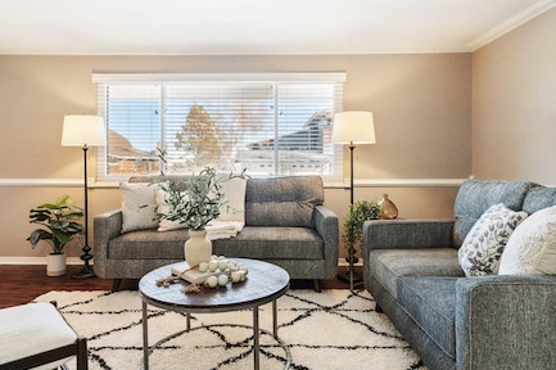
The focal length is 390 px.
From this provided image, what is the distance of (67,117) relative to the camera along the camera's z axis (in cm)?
365

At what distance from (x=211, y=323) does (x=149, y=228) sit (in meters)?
1.21

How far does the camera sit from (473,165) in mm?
4237

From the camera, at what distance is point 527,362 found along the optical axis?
146 cm

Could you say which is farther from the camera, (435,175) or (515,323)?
(435,175)

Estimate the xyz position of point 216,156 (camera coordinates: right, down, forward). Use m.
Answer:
(-0.67, -0.31, 4.12)

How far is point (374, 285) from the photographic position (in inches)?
105

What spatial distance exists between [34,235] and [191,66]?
232 cm

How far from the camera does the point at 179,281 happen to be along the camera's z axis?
1966 mm

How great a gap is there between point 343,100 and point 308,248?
1819 mm

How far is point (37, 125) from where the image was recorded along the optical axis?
13.2 feet

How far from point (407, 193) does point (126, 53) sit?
11.1 ft

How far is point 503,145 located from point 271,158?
2.20m

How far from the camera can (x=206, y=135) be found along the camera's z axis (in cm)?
413

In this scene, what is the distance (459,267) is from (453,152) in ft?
7.43

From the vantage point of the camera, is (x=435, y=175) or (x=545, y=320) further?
(x=435, y=175)

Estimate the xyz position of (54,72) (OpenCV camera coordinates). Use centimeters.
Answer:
(-240, -120, 402)

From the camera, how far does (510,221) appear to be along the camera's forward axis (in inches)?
80.8

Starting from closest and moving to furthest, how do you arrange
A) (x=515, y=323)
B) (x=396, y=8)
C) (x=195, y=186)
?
(x=515, y=323) < (x=195, y=186) < (x=396, y=8)

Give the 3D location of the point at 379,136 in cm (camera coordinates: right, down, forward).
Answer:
(108, -52, 422)

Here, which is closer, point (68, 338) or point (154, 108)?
point (68, 338)

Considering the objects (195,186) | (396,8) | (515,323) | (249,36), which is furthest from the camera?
(249,36)

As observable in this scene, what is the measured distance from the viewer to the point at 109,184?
4082 millimetres
